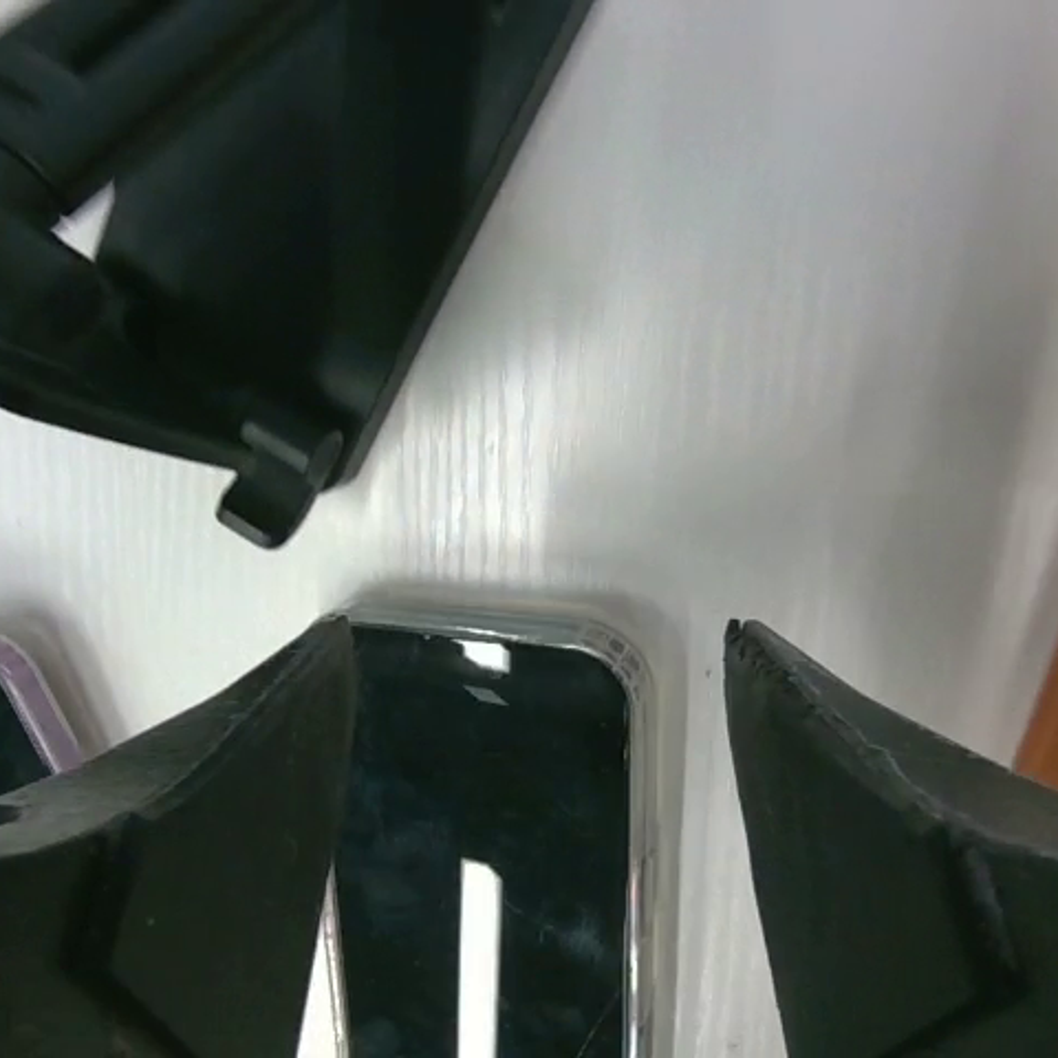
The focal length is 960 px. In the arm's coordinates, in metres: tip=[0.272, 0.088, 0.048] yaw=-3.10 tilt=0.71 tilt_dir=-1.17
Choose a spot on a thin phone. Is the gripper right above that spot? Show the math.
Thin phone: pixel (486, 937)
Going straight down, the gripper lands at: (602, 570)
Offset right in the image ≈ -0.025 m
Offset up in the image ≈ -0.086 m
Image right, in the arm's axes = (cos(yaw), sin(yaw)) = (cos(-3.10), sin(-3.10)) = (-0.999, -0.042)
Image up, in the arm's axes = (-sin(yaw), cos(yaw)) = (0.042, -0.999)
Move = offset right × image right + offset up × image up = -0.025 × (-0.999, -0.042) + (-0.086) × (0.042, -0.999) = (0.021, 0.087) m
Target = tip + move = (0.272, 0.088) + (0.021, 0.087) = (0.293, 0.175) m
Distance to move = √(0.021² + 0.087²) = 0.089 m
Lined up (within 0.02 m)? 0.089 ≥ 0.02, so no
